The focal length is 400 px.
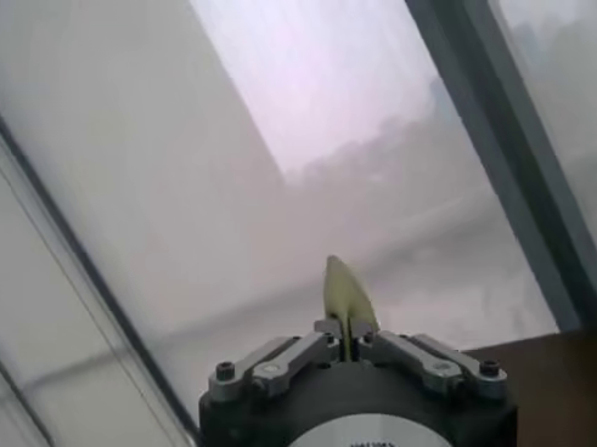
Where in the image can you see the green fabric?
(348, 298)

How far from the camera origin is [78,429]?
0.73 meters

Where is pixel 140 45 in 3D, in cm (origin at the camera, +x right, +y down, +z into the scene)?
(-19.8, -22.4, 52.0)

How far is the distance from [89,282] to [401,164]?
50.7 cm

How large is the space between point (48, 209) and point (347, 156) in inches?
18.46

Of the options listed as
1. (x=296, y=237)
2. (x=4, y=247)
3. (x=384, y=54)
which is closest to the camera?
(x=384, y=54)

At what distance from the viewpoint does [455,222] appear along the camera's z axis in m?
0.45

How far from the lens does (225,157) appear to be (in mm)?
523

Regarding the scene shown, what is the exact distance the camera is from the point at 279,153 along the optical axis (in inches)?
19.62

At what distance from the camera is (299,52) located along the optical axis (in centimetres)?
45.8

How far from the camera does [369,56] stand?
1.417 feet

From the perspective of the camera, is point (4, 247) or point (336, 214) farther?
point (4, 247)

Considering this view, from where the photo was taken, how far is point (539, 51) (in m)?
0.40

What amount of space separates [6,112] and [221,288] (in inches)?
15.99

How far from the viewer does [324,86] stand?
458mm

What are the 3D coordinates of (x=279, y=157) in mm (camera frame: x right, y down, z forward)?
(-23, -81, 499)

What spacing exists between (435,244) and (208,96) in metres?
0.33

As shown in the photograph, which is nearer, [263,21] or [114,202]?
[263,21]
